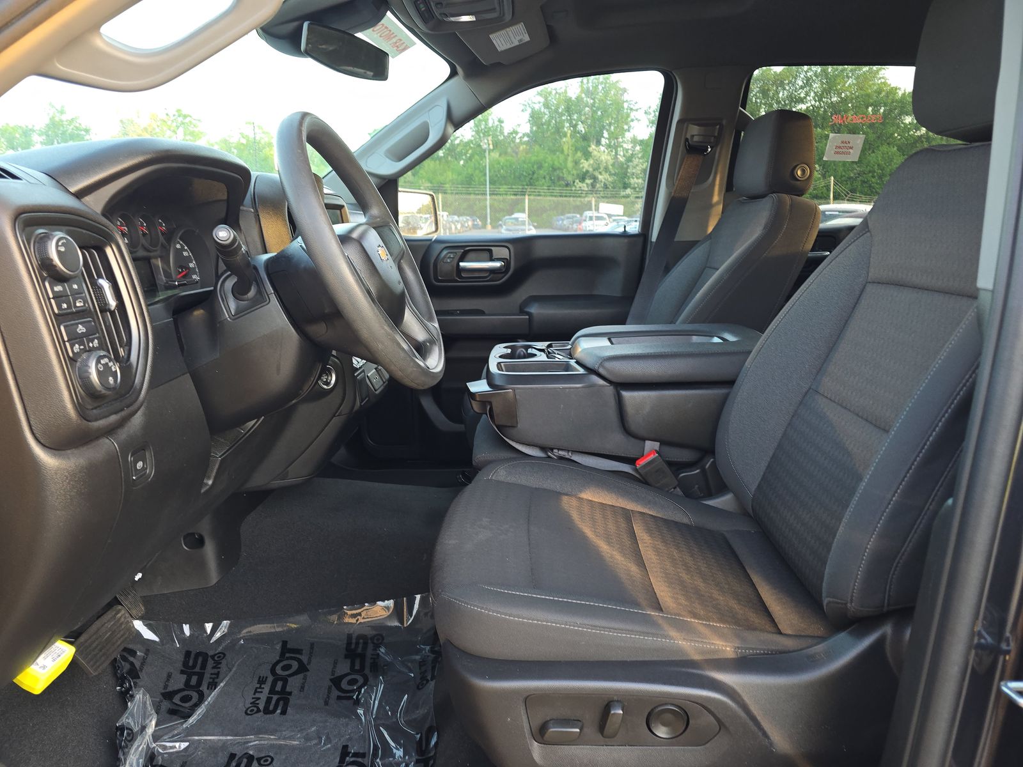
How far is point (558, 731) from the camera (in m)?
0.710
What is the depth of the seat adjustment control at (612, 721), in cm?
71.3
